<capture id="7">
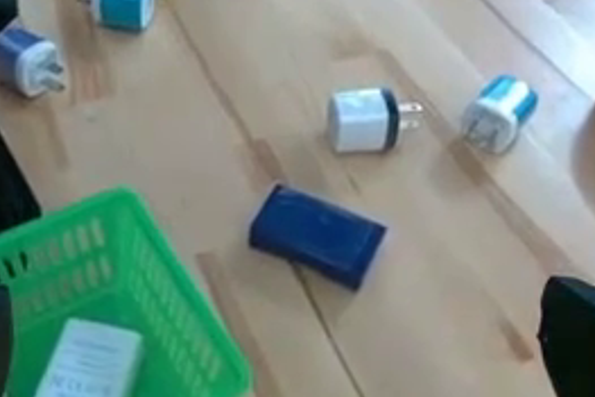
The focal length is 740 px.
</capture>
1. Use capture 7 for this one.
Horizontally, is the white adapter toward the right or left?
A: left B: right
A
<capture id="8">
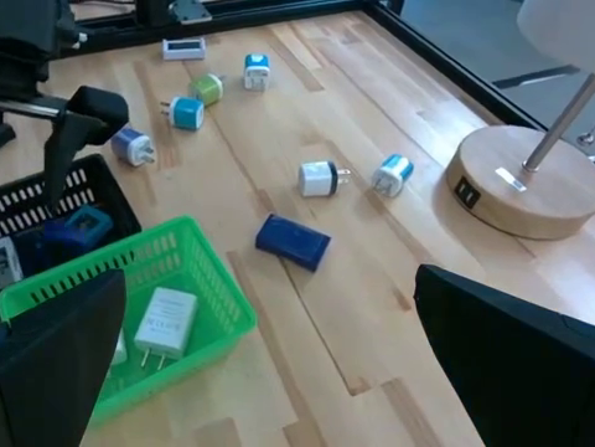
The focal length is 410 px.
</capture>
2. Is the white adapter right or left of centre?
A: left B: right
A
